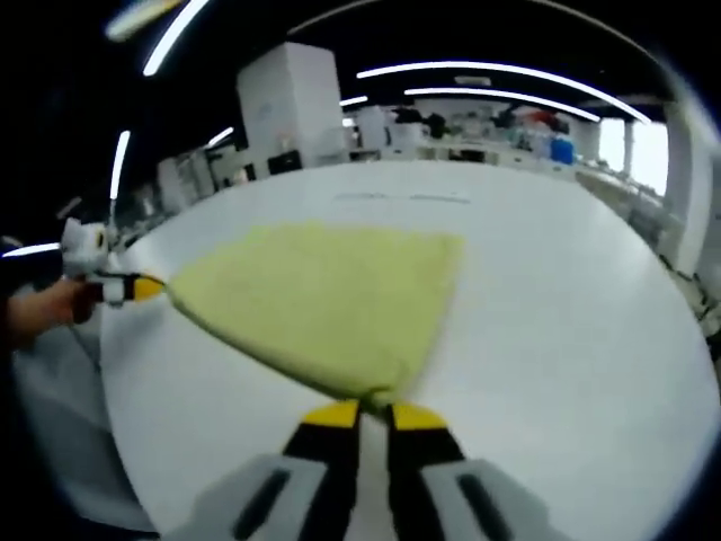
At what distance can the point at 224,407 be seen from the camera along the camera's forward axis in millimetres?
128

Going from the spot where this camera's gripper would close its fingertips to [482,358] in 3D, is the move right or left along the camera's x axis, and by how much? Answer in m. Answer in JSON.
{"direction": "right", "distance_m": 0.063}

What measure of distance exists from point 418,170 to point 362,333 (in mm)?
712

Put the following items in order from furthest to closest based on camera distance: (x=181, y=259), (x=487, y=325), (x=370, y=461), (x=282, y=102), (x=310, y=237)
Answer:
(x=282, y=102) → (x=181, y=259) → (x=310, y=237) → (x=487, y=325) → (x=370, y=461)

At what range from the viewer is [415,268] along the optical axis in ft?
0.74

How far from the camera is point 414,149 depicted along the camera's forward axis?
200.4 cm

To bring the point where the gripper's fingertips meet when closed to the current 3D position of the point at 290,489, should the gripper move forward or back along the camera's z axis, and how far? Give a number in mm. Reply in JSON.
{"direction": "back", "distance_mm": 83}

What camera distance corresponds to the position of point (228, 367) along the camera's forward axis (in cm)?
15.6

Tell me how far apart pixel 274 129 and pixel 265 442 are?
3.25m

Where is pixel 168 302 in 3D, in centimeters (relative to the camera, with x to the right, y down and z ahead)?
(-29.1, 1.4, 25.4)

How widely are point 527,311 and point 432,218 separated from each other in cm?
22.2

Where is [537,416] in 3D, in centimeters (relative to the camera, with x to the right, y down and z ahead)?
(9.8, 7.1, 9.7)

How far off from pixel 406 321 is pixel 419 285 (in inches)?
1.72

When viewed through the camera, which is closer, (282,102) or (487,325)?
(487,325)

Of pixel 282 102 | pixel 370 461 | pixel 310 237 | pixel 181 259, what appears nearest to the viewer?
pixel 370 461

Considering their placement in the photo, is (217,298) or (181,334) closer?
(181,334)

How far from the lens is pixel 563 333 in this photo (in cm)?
13.7

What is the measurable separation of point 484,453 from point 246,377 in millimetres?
161

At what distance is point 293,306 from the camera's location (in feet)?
0.68

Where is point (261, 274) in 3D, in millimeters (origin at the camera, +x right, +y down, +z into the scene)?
(-128, -22, 263)

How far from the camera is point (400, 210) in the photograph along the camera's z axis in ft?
1.25

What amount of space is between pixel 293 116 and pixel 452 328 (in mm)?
3032

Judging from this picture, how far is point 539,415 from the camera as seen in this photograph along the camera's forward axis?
0.320 ft

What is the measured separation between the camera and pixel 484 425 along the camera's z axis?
10.3cm

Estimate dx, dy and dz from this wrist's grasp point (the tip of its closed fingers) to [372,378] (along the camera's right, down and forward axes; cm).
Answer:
(-0.9, -0.4, 1.0)

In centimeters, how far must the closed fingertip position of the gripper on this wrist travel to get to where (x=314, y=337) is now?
7.2

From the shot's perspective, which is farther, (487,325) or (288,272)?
(288,272)
